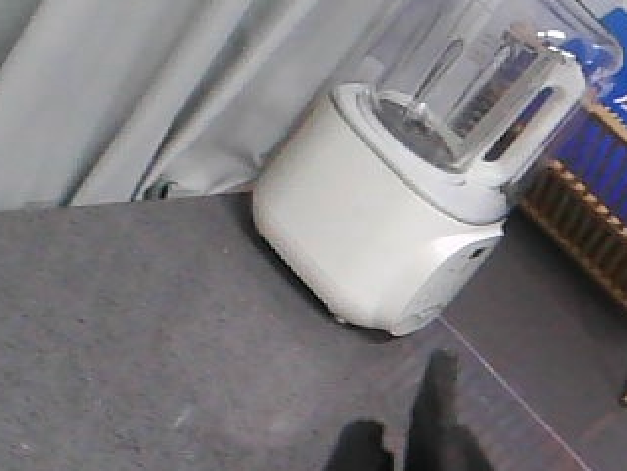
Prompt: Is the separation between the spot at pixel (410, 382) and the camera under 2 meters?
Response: Yes

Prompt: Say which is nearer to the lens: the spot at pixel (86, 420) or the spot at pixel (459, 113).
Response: spot at pixel (86, 420)

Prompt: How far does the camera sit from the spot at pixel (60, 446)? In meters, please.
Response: 0.637

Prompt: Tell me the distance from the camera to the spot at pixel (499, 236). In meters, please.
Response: 0.980

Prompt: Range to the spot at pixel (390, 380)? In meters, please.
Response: 0.937

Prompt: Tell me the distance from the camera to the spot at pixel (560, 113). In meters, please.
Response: 0.959

